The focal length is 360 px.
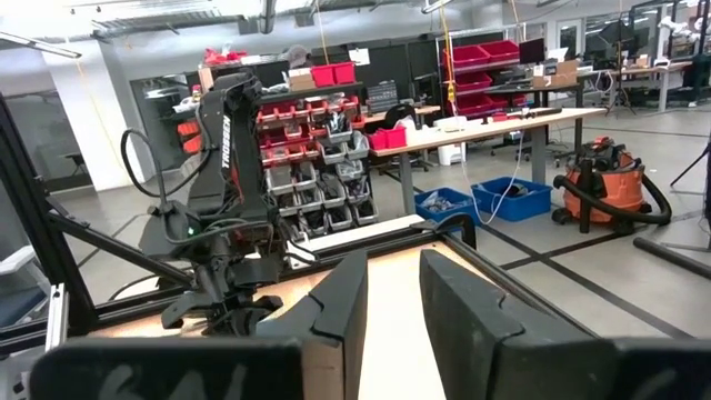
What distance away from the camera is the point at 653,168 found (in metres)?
3.217

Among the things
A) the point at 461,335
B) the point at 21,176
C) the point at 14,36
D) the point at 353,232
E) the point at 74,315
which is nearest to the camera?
the point at 461,335

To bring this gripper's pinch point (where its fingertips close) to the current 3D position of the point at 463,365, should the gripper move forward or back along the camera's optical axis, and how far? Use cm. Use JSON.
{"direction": "back", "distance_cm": 3.6}

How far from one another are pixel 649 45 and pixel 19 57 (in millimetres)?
8122

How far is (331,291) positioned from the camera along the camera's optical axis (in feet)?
0.246

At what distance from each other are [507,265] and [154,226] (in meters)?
2.050

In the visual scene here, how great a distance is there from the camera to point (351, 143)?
227.1cm

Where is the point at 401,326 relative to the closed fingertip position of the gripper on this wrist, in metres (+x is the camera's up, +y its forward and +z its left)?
(-0.168, 0.428, -0.056)

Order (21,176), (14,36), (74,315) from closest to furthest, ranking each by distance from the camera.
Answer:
1. (21,176)
2. (74,315)
3. (14,36)

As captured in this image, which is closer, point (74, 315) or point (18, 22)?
point (74, 315)

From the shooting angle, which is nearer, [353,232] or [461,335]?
[461,335]

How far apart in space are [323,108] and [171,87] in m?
3.702

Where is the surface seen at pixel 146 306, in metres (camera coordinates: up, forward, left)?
(-0.197, 0.672, 0.398)

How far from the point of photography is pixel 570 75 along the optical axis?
11.080 ft

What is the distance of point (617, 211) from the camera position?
2189 millimetres

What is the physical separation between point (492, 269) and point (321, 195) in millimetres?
1772

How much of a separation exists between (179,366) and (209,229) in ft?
1.656

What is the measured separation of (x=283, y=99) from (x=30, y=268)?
1.463 meters

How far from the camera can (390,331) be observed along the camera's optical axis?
530mm

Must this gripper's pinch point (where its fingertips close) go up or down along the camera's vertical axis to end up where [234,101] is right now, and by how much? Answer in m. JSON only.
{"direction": "up", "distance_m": 0.194}

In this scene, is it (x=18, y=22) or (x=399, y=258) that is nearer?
(x=399, y=258)

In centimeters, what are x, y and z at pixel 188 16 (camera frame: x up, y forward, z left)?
(228.4, 438.1, 208.0)

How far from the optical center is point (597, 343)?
0.038 metres

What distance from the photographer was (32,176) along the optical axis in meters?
0.570

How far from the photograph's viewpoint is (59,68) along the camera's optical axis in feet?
14.803

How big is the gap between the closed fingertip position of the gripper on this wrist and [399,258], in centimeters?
63.6

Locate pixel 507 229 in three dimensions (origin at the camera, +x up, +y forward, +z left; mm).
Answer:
(-199, 2575, -1077)
